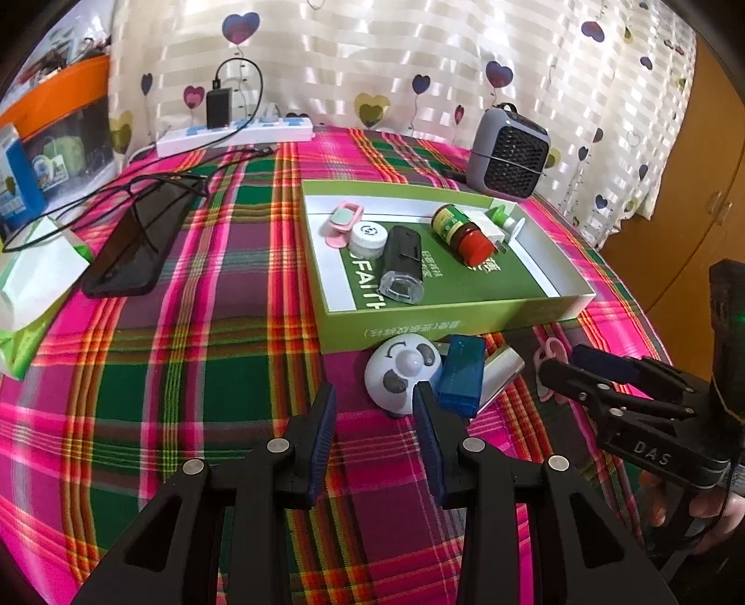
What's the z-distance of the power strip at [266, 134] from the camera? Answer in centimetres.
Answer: roughly 34.7 centimetres
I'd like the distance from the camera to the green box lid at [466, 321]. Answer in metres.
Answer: roughly 0.167 metres
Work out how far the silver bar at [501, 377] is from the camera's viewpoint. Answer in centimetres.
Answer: roughly 16.1 centimetres
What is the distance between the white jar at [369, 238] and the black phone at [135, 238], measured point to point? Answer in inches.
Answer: roughly 7.8 inches
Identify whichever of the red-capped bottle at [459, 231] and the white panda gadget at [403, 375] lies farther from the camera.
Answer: the red-capped bottle
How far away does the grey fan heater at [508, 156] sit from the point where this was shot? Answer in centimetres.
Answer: roughly 30.6 centimetres
